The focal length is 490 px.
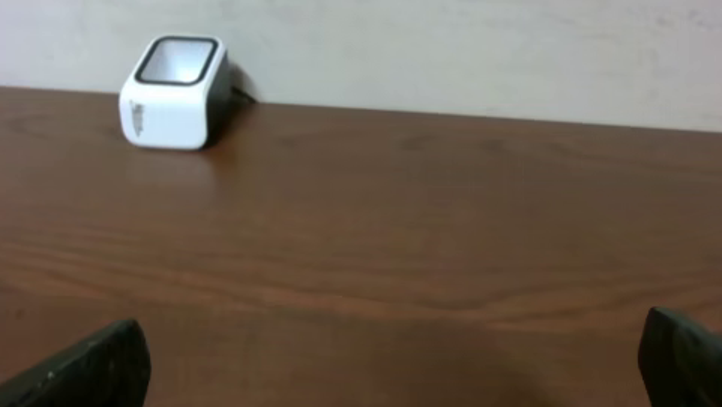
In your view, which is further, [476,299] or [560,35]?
[560,35]

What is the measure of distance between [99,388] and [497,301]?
0.299m

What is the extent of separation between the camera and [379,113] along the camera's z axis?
0.612 meters

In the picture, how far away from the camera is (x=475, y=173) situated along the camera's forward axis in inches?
19.46

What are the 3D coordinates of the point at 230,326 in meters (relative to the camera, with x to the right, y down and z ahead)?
(-0.084, 0.080, 0.325)

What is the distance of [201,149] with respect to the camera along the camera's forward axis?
52.6 cm

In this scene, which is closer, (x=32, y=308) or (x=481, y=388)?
(x=481, y=388)

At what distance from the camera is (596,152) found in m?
0.538

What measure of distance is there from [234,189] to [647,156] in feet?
1.479

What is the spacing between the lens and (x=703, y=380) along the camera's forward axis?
7.0 centimetres

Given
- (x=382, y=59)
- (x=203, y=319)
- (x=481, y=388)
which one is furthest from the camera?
(x=382, y=59)

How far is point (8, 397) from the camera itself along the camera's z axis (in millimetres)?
73

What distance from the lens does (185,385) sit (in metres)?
0.289

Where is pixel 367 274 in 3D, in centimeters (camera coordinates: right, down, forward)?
(0.5, 5.2, 36.7)

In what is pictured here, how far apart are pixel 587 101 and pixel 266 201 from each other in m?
0.416

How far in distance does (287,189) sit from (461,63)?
0.273m

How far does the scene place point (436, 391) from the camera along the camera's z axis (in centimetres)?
28.6
